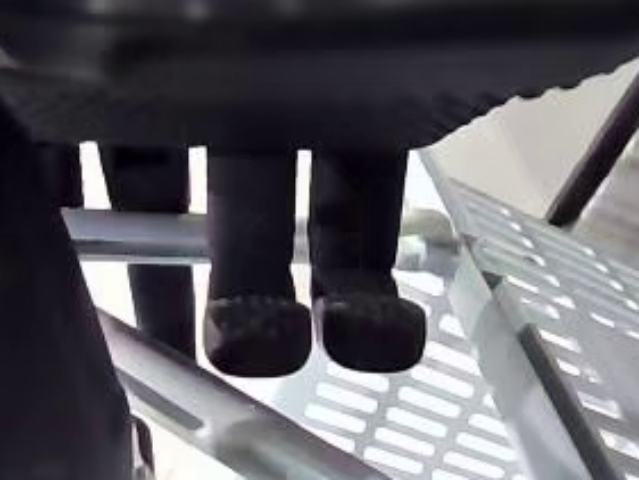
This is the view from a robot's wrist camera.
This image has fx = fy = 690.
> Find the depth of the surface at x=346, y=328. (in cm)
Somewhere near 12.4 centimeters.
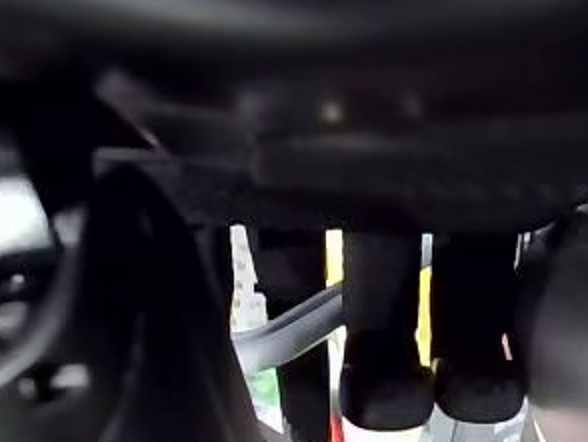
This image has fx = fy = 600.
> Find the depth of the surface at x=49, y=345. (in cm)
Somewhere near 5.4 centimeters.
